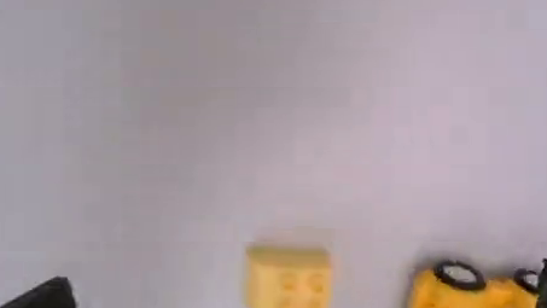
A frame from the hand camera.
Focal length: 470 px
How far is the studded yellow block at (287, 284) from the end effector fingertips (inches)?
I estimate 6.6 in.
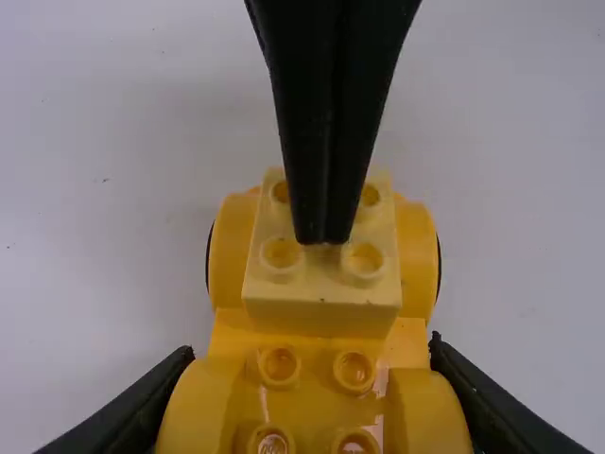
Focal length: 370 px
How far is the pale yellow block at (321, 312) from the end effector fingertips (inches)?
I estimate 1.1 in.
